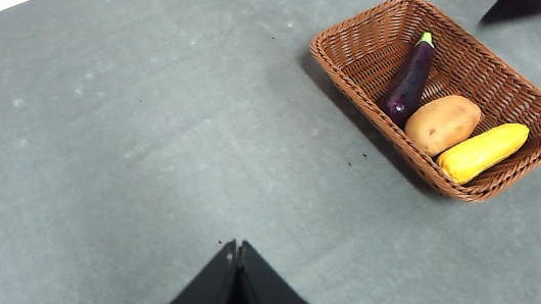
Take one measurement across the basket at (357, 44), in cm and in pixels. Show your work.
Actual size: about 29.3 cm
Edge pixels: (361, 12), (523, 173)
Apparent size = sqrt((523 - 361)^2 + (173 - 12)^2) = 228 px
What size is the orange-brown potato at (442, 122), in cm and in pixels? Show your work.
Actual size: about 9.3 cm
Edge pixels: (411, 140), (475, 104)
Apparent size = sqrt((475 - 411)^2 + (140 - 104)^2) = 73 px
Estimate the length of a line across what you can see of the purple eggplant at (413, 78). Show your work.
Actual size: about 3.9 cm
Edge pixels: (399, 70), (424, 85)
Apparent size = sqrt((424 - 399)^2 + (85 - 70)^2) = 29 px
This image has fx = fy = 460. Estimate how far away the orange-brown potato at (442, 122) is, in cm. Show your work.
Distance = focal length * actual size / apparent size = 460 * 9.3 / 73 = 58.6 cm
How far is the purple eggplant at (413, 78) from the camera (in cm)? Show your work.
Distance = focal length * actual size / apparent size = 460 * 3.9 / 29 = 61.9 cm
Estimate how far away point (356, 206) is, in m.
0.552
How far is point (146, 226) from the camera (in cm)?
54.0
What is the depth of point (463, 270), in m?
0.510
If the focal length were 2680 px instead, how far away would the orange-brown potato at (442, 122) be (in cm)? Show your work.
Distance = focal length * actual size / apparent size = 2680 * 9.3 / 73 = 341.4 cm
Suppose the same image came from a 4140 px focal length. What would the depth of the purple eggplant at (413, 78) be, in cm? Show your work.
Distance = focal length * actual size / apparent size = 4140 * 3.9 / 29 = 556.8 cm
